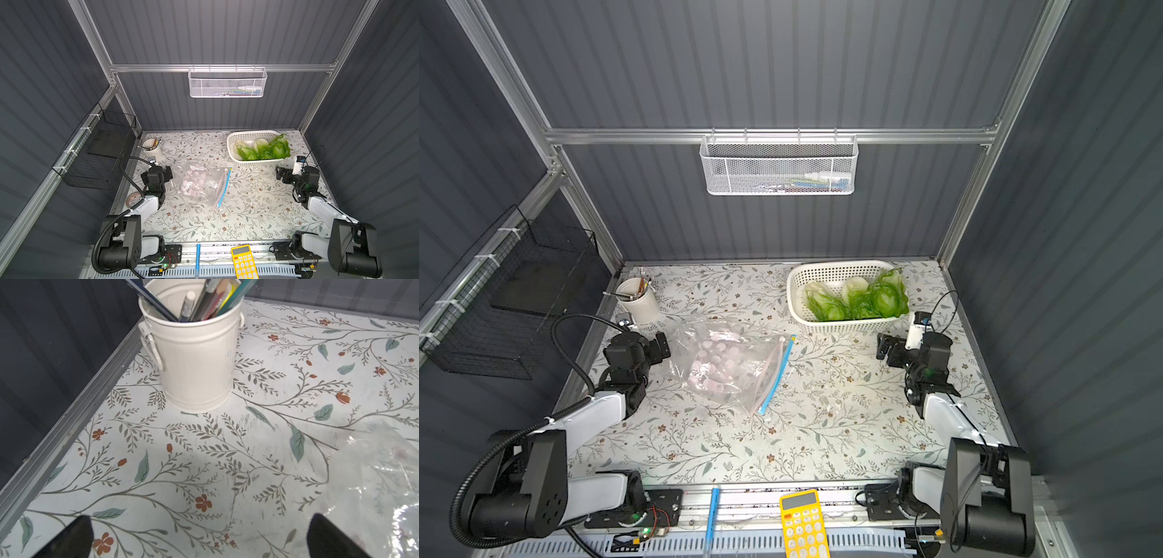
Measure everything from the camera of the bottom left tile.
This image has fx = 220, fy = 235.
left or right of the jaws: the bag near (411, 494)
right
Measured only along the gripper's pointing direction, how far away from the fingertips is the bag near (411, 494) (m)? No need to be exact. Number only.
0.08
